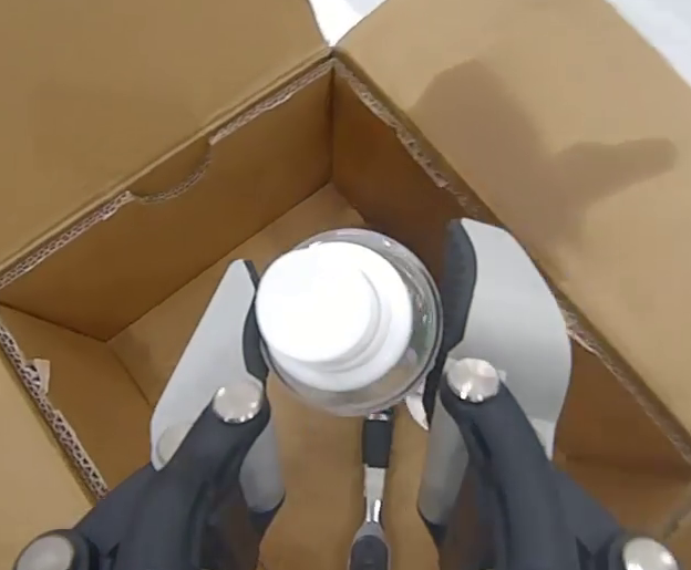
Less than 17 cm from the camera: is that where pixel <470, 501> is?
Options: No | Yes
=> Yes
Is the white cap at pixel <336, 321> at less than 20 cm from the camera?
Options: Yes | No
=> Yes
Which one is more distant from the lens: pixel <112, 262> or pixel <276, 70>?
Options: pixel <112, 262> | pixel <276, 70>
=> pixel <112, 262>
